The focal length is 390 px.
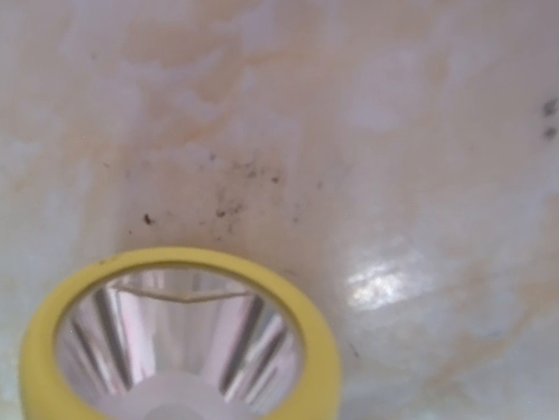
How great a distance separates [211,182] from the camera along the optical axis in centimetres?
7.6

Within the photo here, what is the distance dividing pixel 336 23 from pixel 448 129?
2.6 centimetres

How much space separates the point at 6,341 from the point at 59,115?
0.055 metres

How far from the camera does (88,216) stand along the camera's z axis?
0.074 meters

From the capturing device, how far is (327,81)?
73 mm

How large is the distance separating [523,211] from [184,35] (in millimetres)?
67

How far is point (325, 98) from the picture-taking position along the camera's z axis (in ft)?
0.243

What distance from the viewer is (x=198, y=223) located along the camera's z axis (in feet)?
0.254

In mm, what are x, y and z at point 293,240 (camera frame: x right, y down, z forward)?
(2, 6, 81)

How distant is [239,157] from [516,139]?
46mm

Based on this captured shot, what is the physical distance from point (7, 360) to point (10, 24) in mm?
73

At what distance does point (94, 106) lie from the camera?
0.069 m

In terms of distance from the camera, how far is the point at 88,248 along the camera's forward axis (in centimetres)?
7.6

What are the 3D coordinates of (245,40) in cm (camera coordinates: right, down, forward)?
(-0.7, -2.7, 7.0)

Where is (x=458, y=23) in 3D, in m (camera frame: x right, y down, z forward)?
(0.026, -0.027, 0.073)

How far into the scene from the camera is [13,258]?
0.075 m

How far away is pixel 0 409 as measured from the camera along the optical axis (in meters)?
0.087

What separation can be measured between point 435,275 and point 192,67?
0.195 ft
